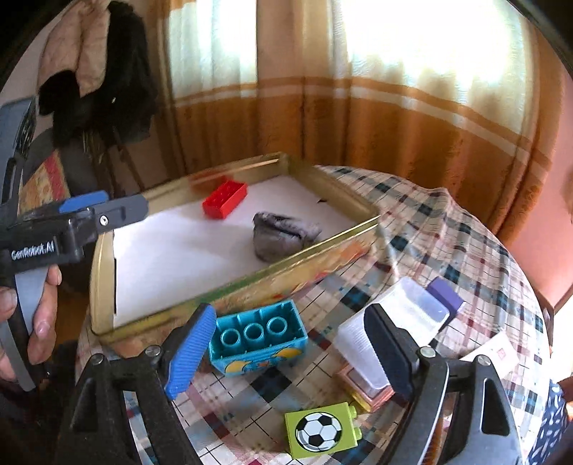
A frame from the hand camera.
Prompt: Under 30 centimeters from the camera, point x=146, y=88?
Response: No

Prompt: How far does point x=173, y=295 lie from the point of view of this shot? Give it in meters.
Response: The camera is 0.182 meters from point x=173, y=295.

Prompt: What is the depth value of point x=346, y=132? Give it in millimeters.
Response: Estimated at 596 millimeters.

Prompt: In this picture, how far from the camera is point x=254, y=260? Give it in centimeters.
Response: Its depth is about 21.6 centimeters.

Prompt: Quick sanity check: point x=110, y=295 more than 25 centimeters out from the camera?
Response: No

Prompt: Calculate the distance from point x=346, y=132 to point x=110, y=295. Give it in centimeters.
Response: The distance is about 68.9 centimeters.

